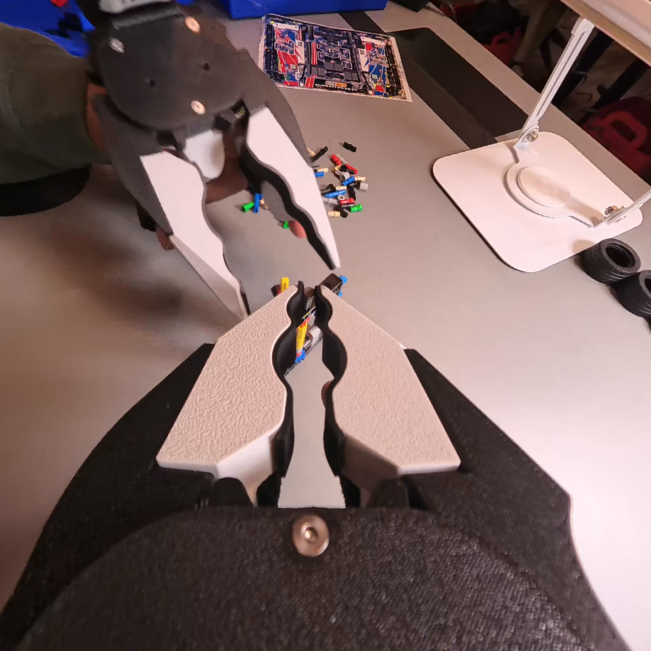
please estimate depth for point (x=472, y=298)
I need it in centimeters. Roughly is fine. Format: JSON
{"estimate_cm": 30}
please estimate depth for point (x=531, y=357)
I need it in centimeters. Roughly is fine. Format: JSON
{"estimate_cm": 28}
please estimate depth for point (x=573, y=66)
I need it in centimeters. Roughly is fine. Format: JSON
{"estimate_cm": 145}
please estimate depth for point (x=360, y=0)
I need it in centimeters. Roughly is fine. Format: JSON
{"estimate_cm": 48}
